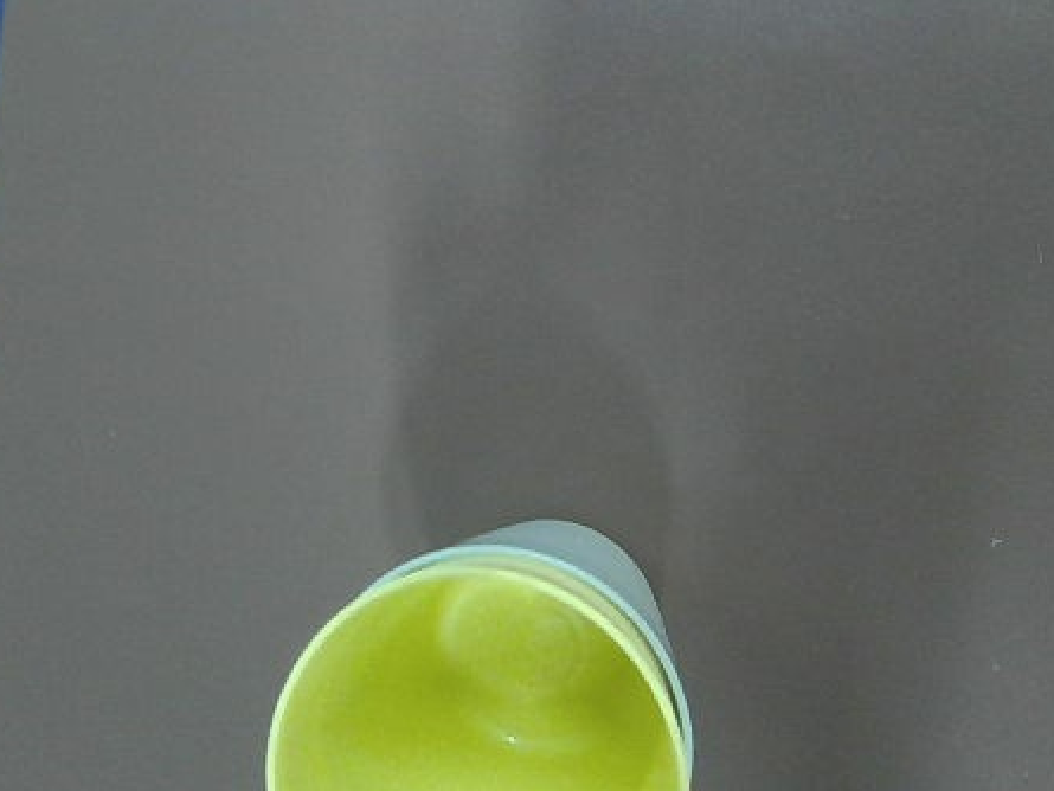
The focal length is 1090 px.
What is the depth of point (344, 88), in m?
0.317
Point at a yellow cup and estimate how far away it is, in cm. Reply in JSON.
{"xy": [496, 687], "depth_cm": 28.5}
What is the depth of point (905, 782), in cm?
28.5
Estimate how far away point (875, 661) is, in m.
0.287
